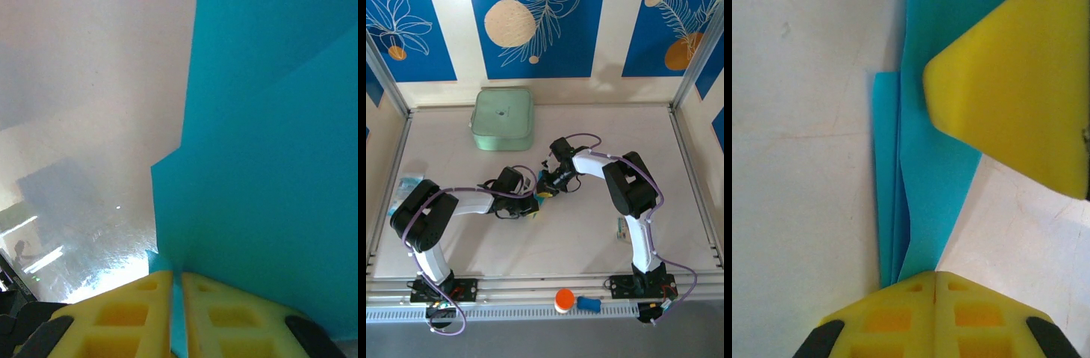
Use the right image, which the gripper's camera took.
Please give the horizontal and the vertical move that line up the jaws with the paper seen at column 930, row 172. Use inches.
0.1 inches left and 1.5 inches up
